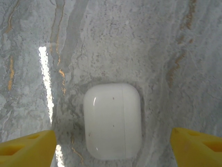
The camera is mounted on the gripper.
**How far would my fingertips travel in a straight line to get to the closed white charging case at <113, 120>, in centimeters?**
1.0 centimeters.

